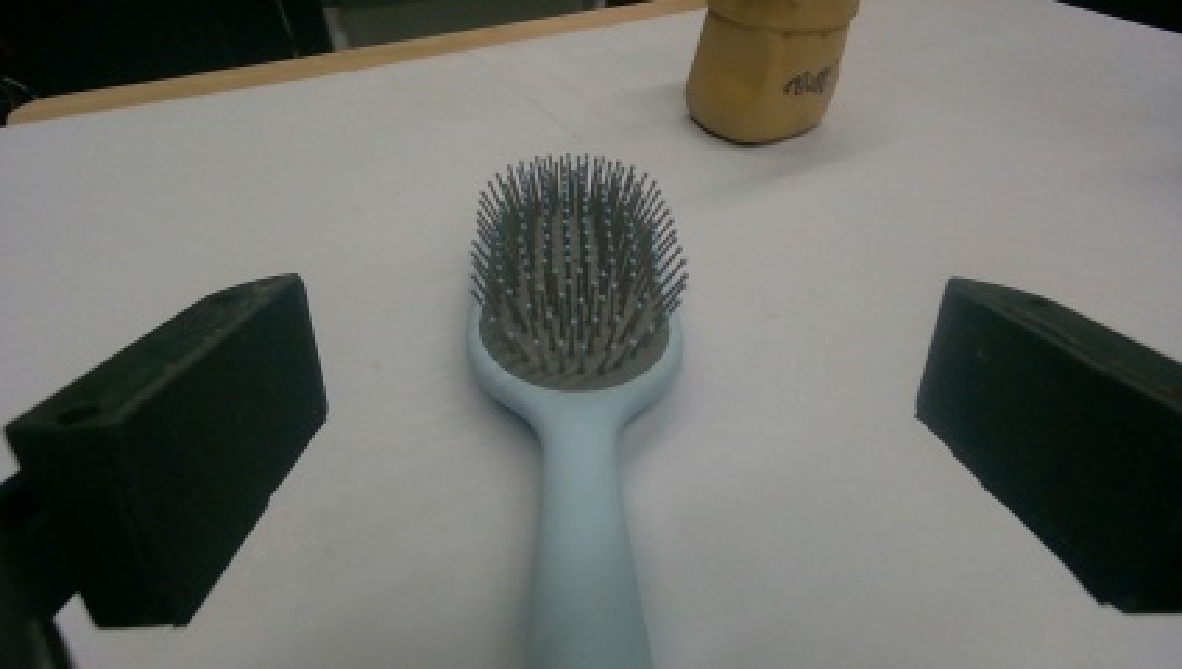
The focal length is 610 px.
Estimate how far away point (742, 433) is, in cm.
19.1
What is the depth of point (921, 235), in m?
0.275
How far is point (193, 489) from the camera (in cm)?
6.2
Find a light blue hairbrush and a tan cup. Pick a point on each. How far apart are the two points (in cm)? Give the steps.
Light blue hairbrush: pixel (584, 391), depth ~ 17.6 cm
Tan cup: pixel (765, 68), depth ~ 30.4 cm
Offset across the image ~ 17.6 cm
Depth offset = 30.4 - 17.6 = 12.8 cm
Total distance = sqrt(offset across the image**2 + depth offset**2) = sqrt(17.6**2 + 12.8**2) = 21.8 cm
